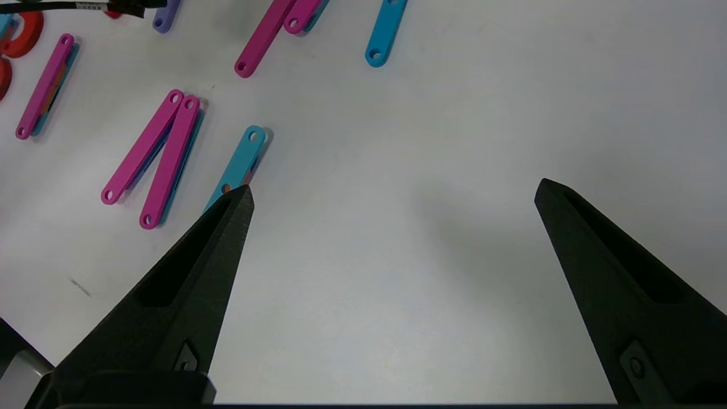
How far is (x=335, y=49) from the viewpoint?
1.052 feet

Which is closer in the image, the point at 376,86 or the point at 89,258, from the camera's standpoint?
the point at 376,86

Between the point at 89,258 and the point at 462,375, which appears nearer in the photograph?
the point at 462,375

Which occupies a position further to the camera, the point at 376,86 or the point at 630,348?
the point at 376,86

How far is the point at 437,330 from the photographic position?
0.252 m

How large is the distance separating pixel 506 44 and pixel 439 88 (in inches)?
2.30

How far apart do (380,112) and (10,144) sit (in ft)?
1.463

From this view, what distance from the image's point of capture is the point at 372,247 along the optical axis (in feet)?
0.907

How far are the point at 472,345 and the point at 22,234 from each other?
468 mm

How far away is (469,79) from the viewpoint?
0.922 ft

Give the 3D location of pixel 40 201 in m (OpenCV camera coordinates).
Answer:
(-0.351, -0.008, 0.395)

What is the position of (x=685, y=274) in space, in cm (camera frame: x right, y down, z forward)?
(19.1, 3.9, 21.9)

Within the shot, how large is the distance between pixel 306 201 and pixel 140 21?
0.300 m

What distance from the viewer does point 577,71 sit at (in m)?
0.259

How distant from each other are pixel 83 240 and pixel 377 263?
0.997 ft

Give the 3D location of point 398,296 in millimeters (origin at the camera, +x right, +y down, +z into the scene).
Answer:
(23, 62, 264)

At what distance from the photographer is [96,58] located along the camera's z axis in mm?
411

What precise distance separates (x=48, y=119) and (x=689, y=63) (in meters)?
0.599

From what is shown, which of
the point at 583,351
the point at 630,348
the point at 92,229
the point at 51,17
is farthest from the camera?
the point at 51,17

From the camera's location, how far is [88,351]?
0.066 meters

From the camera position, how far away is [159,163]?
13.32 inches

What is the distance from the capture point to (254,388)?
11.07 inches

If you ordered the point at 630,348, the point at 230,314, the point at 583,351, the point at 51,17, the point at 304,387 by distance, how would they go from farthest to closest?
the point at 51,17, the point at 230,314, the point at 304,387, the point at 583,351, the point at 630,348
